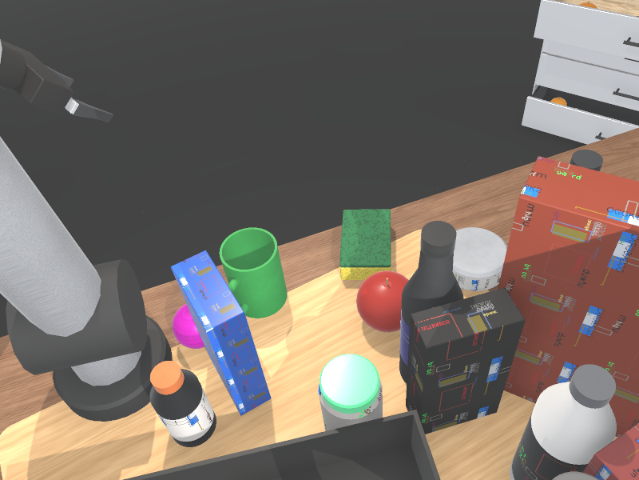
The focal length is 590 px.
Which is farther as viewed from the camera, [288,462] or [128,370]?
[128,370]

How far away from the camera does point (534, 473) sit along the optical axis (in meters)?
0.522

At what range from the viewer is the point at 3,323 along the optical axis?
193.0 centimetres

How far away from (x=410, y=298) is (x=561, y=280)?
0.137 m

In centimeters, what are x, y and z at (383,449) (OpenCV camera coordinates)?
(6.6, 21.7, 60.7)

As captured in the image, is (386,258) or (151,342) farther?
(386,258)

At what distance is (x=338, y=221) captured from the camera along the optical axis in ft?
6.930

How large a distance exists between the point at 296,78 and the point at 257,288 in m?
2.217

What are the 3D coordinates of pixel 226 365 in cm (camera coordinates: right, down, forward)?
(-9.2, 12.4, 57.8)

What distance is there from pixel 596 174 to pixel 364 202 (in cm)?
170.7

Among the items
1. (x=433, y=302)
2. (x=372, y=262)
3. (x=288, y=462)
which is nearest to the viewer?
(x=433, y=302)

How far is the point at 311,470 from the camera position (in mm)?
606

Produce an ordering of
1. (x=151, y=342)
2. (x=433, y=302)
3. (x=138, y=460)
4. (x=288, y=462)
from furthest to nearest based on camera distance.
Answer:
(x=151, y=342) → (x=138, y=460) → (x=288, y=462) → (x=433, y=302)

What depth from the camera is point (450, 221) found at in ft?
2.713

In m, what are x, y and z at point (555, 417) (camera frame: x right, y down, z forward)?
(0.188, 0.141, 0.466)

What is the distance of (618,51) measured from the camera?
1886 mm

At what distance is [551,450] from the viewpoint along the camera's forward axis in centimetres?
47.8

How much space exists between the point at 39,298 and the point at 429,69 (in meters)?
2.472

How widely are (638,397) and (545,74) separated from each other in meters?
1.975

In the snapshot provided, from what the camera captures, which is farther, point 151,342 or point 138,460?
point 151,342

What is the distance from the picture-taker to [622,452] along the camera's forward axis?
444 mm

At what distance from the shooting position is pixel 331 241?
0.821 m

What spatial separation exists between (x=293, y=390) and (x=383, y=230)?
245 millimetres
